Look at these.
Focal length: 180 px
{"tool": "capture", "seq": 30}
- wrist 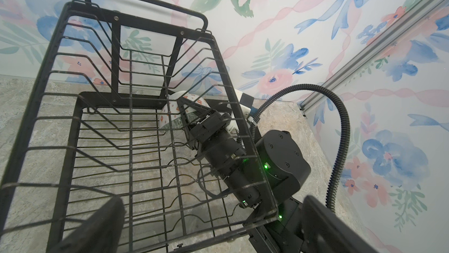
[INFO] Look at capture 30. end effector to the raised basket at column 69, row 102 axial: 0.301 m
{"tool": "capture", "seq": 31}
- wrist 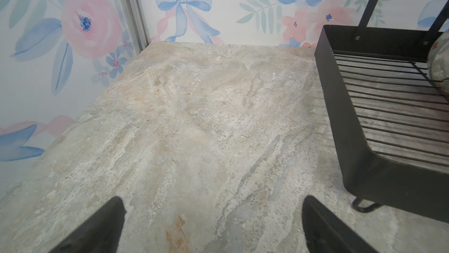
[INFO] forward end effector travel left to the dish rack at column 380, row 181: 0.039 m
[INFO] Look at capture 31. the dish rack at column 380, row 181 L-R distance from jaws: 0.133 m right
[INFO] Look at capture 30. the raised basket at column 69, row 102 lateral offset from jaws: 0.312 m left
